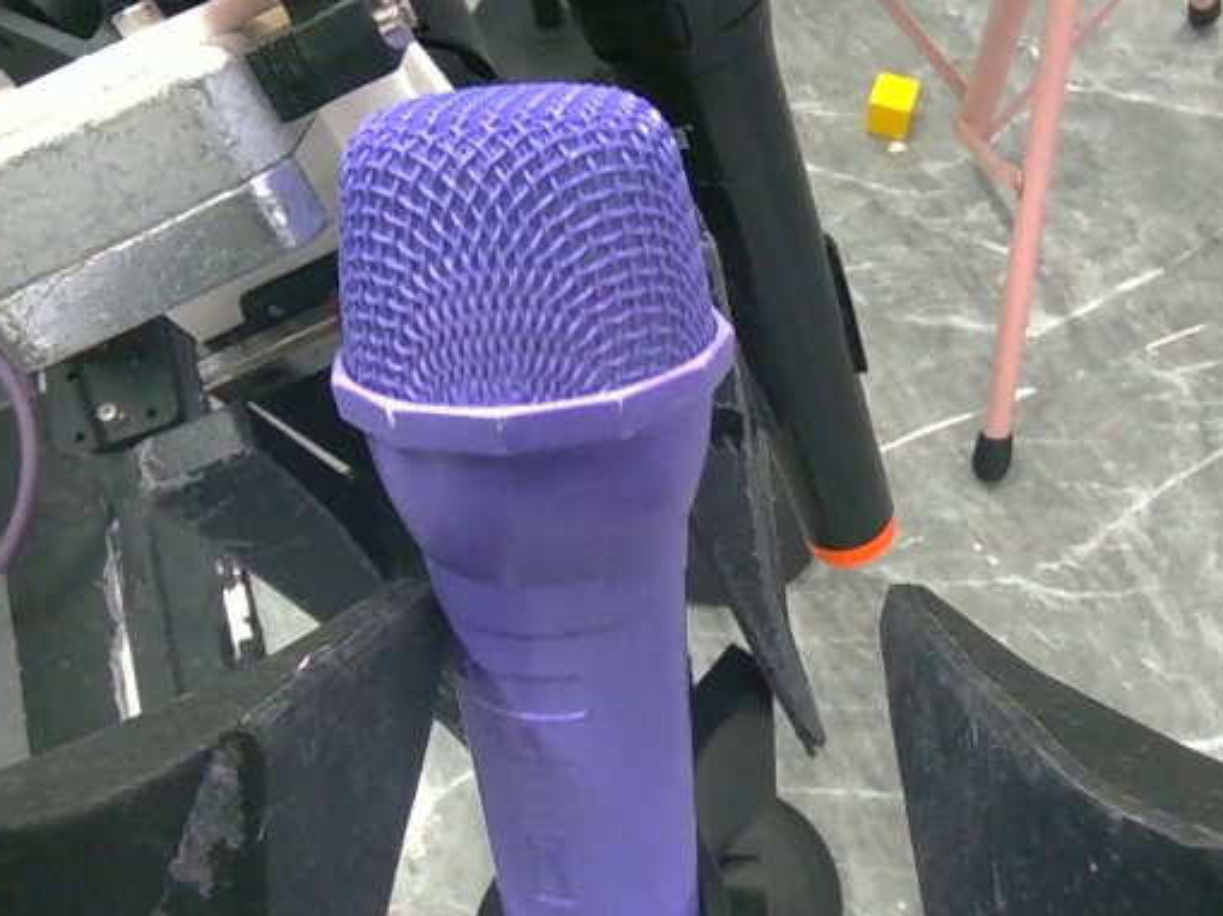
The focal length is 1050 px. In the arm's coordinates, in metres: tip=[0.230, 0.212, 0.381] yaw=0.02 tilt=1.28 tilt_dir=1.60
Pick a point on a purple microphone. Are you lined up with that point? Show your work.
Purple microphone: at (539, 455)
Where the gripper would land if lowered straight down: (658, 604)
Error right in the picture ≈ -0.010 m
Error up in the picture ≈ 0.006 m
Picture right, in the arm's axes = (cos(yaw), sin(yaw)) = (cos(0.02), sin(0.02)) = (1.000, 0.020)
Picture up, in the arm's axes = (-sin(yaw), cos(yaw)) = (-0.020, 1.000)
Move = error right * picture right + error up * picture up = -0.010 * (1.000, 0.020) + 0.006 * (-0.020, 1.000) = (-0.010, 0.006) m
New position = tip + move = (0.230, 0.212) + (-0.010, 0.006) = (0.220, 0.218) m
Length of the move = sqrt((-0.010)^2 + 0.006^2) = 0.012 m
Lined up (within 0.02 m)? 0.012 < 0.02, so yes
